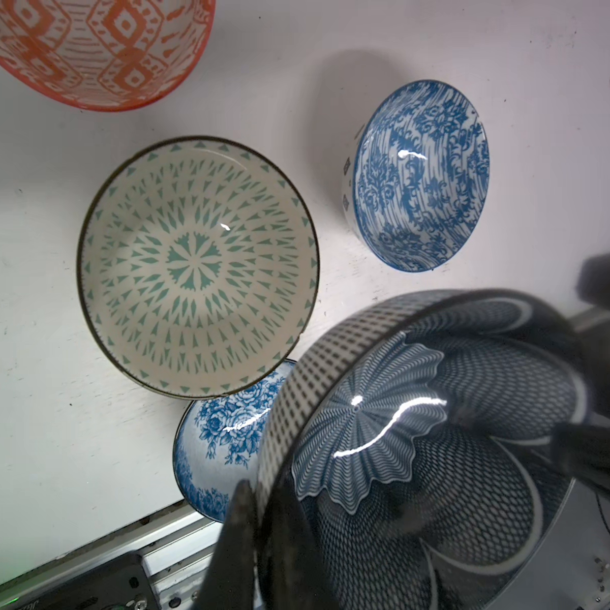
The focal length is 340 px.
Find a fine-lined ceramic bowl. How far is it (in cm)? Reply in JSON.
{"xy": [197, 250], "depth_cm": 20.7}
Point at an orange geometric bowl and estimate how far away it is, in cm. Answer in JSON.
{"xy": [102, 54], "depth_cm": 19.7}
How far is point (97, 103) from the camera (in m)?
0.165
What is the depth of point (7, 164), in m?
0.201
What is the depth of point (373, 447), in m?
0.149
